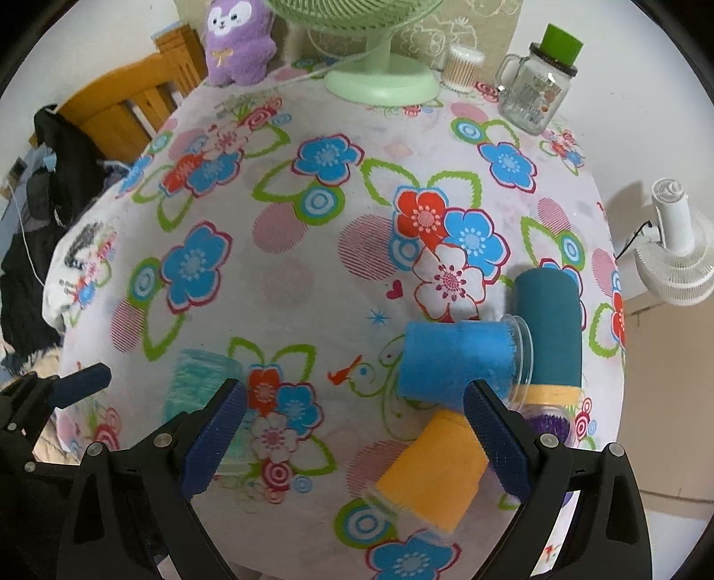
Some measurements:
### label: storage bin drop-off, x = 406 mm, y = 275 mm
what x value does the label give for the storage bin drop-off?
the label gives an x value of 406 mm.

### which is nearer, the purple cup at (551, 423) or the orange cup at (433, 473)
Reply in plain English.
Of the purple cup at (551, 423) and the orange cup at (433, 473), the one in front from the camera's view is the orange cup.

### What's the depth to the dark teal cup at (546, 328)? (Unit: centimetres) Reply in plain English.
The dark teal cup at (546, 328) appears at a camera distance of 16.6 centimetres.

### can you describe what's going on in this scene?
a gripper is reaching over a table covered with a bright floral cloth, with several colorful cylindrical containers lying on it. along the far side there's a green fan, a jar with a green lid and a purple plush toy. a wooden chair and some dark fabric are off to the left.

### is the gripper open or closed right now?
it's open

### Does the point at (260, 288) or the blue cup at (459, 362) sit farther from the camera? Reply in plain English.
Between the point at (260, 288) and the blue cup at (459, 362), the greater distance from the camera belongs to the point at (260, 288).

